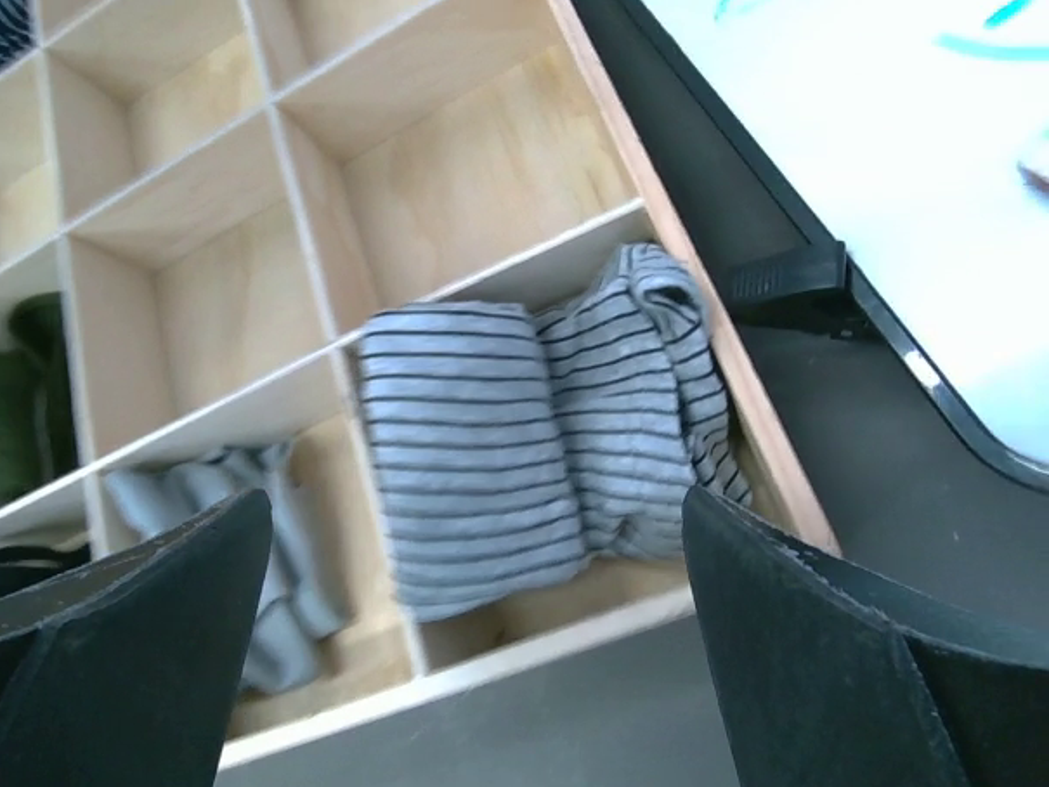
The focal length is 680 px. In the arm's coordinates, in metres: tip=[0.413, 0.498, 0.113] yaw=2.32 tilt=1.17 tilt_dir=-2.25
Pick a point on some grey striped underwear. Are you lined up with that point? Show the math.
Grey striped underwear: pixel (541, 442)
Going straight down, the gripper lands at: (526, 525)
Gap right in the image ≈ 0.004 m
Gap up in the image ≈ 0.023 m
Image right, in the arm's axes = (cos(yaw), sin(yaw)) = (cos(2.32), sin(2.32)) = (-0.681, 0.732)
Image up, in the arm's axes = (-sin(yaw), cos(yaw)) = (-0.732, -0.681)
Move = gap right × image right + gap up × image up = 0.004 × (-0.681, 0.732) + 0.023 × (-0.732, -0.681) = (-0.020, -0.013) m
Goal = tip + move = (0.413, 0.498) + (-0.020, -0.013) = (0.393, 0.485) m
Length of the move = √((-0.020)² + (-0.013)²) = 0.024 m
Lined up (within 0.02 m)? 0.024 ≥ 0.02, so no
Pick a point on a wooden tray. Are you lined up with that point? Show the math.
Wooden tray: pixel (238, 174)
Going straight down, the gripper lands at: (526, 525)
Gap right in the image ≈ -0.129 m
Gap up in the image ≈ 0.152 m
Image right, in the arm's axes = (cos(yaw), sin(yaw)) = (cos(2.32), sin(2.32)) = (-0.681, 0.732)
Image up, in the arm's axes = (-sin(yaw), cos(yaw)) = (-0.732, -0.681)
Move = gap right × image right + gap up × image up = -0.129 × (-0.681, 0.732) + 0.152 × (-0.732, -0.681) = (-0.023, -0.198) m
Goal = tip + move = (0.413, 0.498) + (-0.023, -0.198) = (0.390, 0.300) m
Length of the move = √((-0.023)² + (-0.198)²) = 0.199 m
Lined up (within 0.02 m)? 0.199 ≥ 0.02, so no
